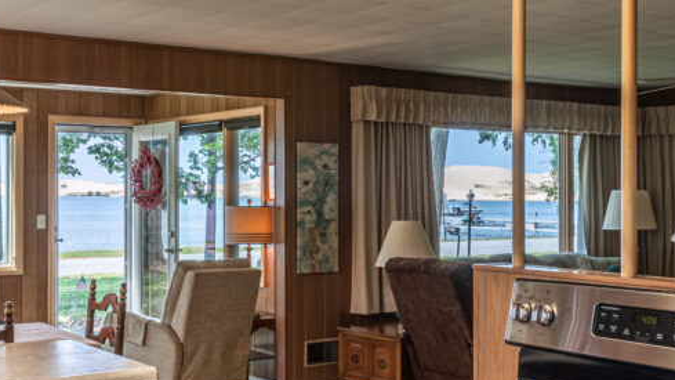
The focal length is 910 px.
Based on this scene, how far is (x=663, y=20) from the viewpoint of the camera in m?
5.12

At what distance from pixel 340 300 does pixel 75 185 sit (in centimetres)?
258

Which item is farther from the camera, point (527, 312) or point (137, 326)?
point (137, 326)

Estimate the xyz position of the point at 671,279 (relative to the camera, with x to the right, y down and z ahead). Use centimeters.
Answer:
(74, 20, 211)

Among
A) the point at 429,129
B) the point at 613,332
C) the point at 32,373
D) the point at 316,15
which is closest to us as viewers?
the point at 613,332

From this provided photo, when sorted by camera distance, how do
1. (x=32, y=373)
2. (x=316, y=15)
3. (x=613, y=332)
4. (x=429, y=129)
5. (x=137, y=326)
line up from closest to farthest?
(x=613, y=332) < (x=32, y=373) < (x=316, y=15) < (x=137, y=326) < (x=429, y=129)

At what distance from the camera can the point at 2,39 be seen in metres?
4.96

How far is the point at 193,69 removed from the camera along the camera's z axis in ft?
19.0

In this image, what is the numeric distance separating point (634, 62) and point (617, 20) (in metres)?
3.05

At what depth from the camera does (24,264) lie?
7.11 meters

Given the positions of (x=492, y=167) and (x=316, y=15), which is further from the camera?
(x=492, y=167)

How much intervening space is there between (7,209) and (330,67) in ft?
9.44

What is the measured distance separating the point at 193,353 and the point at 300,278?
998 mm

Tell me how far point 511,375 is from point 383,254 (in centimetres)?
357

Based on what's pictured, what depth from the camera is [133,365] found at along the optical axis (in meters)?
2.64

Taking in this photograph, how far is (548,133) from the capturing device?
821cm

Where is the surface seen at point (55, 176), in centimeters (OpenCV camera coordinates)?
(-232, -11, 731)

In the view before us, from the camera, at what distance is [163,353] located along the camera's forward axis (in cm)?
569

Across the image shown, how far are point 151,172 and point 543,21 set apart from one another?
149 inches

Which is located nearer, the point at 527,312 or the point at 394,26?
the point at 527,312

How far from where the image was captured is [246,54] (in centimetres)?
606

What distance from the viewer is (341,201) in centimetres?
661

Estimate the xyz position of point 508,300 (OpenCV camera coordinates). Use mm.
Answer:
(454, 296, 2499)
